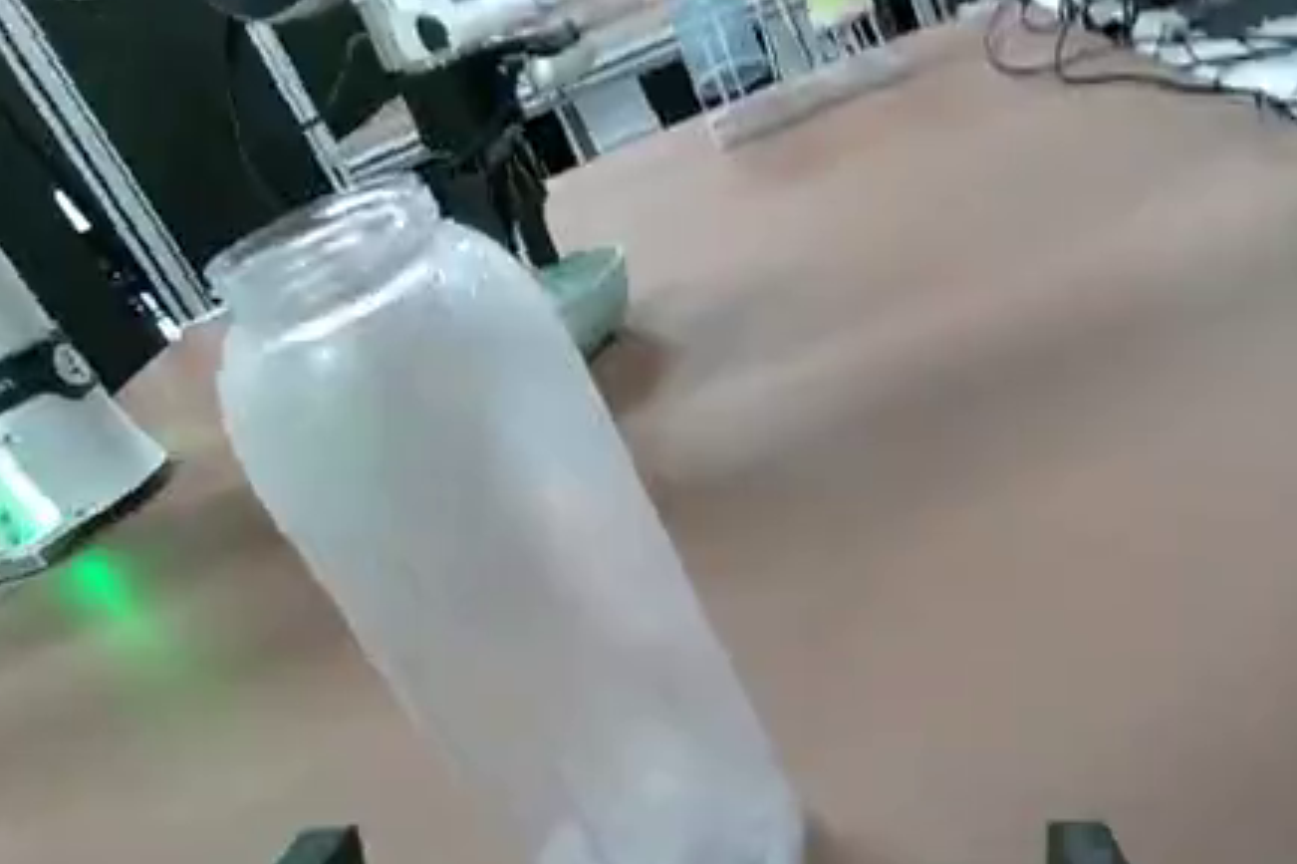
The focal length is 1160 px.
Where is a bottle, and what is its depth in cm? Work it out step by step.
Location: (524, 569)
Endpoints: (372, 661), (658, 518)
Size in the image = sqrt((658 - 372)^2 + (661 - 518)^2) = 320 px
Physical size: about 8.2 cm
Depth = focal length * physical size / size in the image = 1160 * 8.2 / 320 = 29.7 cm
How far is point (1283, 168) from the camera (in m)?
0.704
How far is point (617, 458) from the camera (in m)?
0.307
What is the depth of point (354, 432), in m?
0.262
